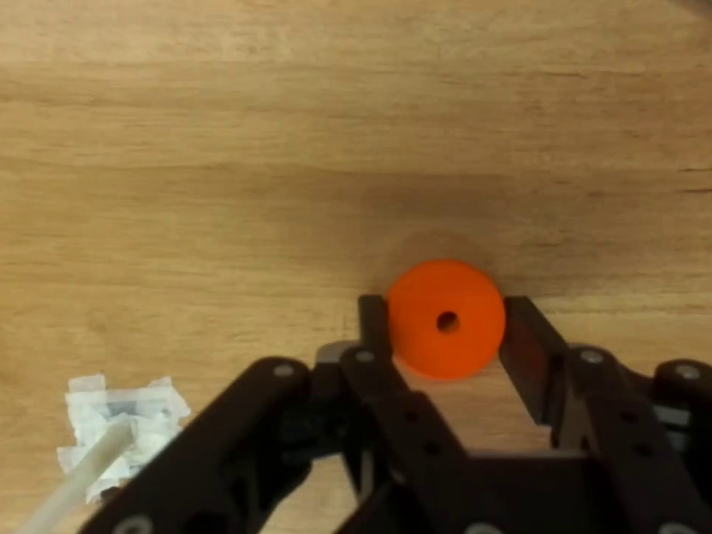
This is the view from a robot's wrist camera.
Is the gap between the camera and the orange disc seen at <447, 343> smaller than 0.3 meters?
Yes
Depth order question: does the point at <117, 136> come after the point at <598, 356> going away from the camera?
Yes
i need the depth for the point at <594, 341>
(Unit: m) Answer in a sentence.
Relative to the camera, the point at <594, 341> sits at a depth of 0.174 meters.
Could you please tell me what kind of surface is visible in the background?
It is a light brown surface with a wood grain.
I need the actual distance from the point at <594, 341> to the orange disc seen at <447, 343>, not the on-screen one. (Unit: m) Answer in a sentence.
Measured in 3D, the distance from the point at <594, 341> to the orange disc seen at <447, 343> is 0.051 meters.
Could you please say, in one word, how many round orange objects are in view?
One
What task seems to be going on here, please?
Gripping a round orange object
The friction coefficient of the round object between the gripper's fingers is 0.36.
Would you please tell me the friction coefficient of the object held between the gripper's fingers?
Its friction coefficient is 0.36.
